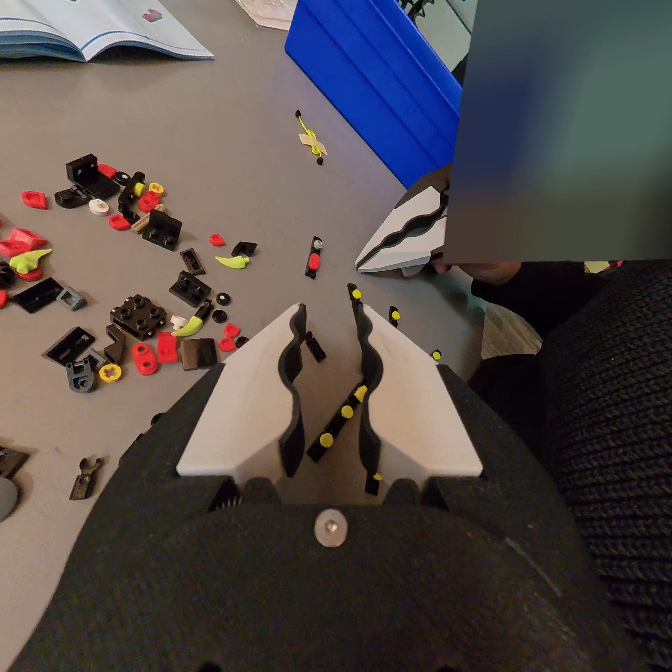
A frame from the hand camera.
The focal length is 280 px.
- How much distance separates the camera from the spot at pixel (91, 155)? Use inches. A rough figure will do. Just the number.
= 6
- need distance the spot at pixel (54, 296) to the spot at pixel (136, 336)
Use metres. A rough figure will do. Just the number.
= 0.04
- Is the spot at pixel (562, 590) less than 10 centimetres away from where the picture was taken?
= Yes
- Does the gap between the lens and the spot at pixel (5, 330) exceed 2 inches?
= Yes
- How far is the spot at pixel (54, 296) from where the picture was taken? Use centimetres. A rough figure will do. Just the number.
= 12
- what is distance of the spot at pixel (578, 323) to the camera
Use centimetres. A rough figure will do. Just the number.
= 21
